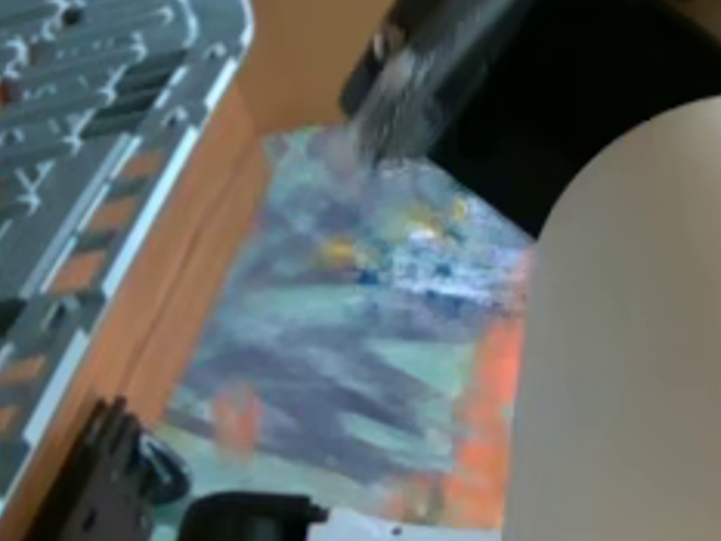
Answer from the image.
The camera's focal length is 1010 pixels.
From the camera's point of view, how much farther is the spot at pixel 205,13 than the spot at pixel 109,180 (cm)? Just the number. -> 15.9
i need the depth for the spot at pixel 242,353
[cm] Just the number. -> 116.6
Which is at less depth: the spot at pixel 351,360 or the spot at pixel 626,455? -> spot at pixel 626,455
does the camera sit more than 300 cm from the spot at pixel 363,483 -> no
